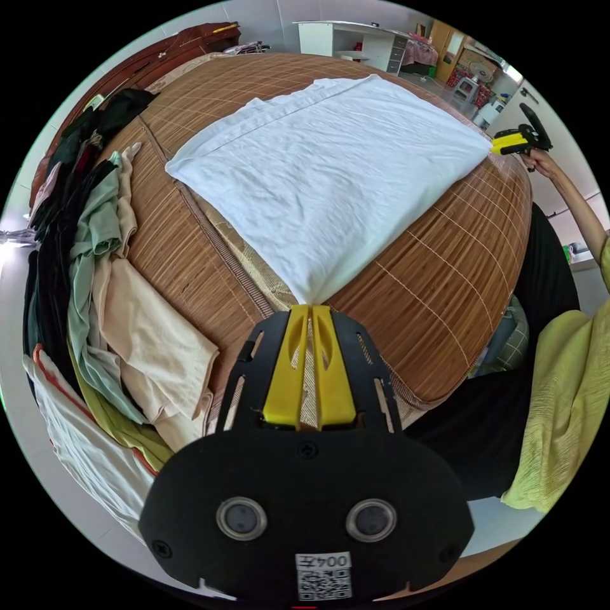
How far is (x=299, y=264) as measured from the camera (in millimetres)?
177

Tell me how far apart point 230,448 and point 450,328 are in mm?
214

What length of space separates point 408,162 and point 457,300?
0.701 ft

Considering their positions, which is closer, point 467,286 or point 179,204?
point 467,286

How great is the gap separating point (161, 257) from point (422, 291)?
35.7 centimetres

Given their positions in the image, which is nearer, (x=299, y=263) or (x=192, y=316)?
(x=299, y=263)

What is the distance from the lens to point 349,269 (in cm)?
18.0

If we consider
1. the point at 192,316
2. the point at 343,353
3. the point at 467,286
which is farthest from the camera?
the point at 192,316

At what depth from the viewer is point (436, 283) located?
0.17 meters

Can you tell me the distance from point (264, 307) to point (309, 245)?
8.3 centimetres

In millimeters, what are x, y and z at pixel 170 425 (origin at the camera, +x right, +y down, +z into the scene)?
(-213, 176, 193)

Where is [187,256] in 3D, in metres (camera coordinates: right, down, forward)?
(-0.168, -0.077, 0.210)

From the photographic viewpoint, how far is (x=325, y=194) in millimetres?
188

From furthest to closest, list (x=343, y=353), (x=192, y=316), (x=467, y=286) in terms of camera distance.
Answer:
(x=192, y=316)
(x=467, y=286)
(x=343, y=353)

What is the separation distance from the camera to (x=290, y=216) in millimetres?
185

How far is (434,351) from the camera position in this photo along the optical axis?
15.7 centimetres

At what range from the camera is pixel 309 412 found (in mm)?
162

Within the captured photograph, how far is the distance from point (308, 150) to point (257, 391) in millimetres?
292

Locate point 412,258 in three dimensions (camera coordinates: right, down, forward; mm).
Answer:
(122, -62, 182)

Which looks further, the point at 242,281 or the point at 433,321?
the point at 242,281

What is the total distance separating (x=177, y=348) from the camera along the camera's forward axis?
7.62 inches

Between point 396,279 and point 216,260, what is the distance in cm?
21.7

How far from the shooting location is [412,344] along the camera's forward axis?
0.16 m
